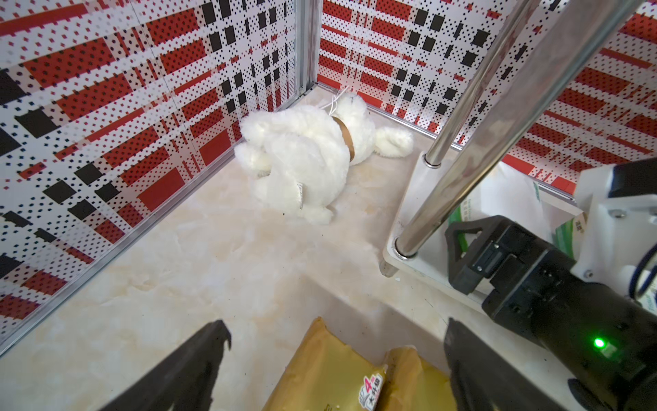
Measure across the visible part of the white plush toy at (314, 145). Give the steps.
Real span ≈ 21.6 cm
Endpoints: (255, 196), (365, 103)
Span in pixels = √((365 − 255)² + (196 − 103)²) = 144 px
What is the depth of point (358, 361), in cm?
19.6
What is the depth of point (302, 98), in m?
0.542
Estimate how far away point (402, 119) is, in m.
0.572
